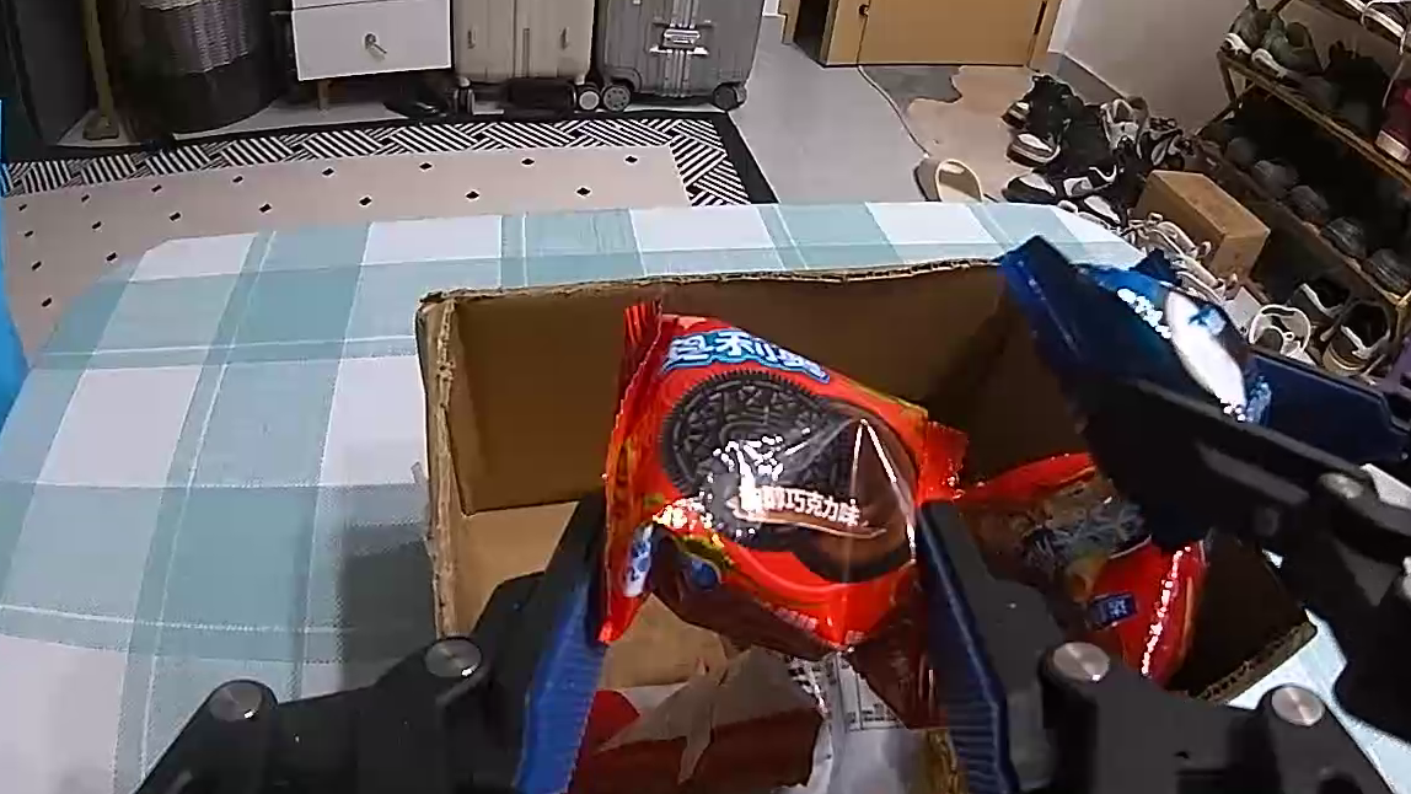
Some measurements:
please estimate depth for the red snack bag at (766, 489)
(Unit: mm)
106 millimeters.
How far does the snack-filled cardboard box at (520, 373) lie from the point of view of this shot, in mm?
271 millimeters.
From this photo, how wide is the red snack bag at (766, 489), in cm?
4.6 centimeters.
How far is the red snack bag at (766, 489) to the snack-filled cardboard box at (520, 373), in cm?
18.9 centimeters.
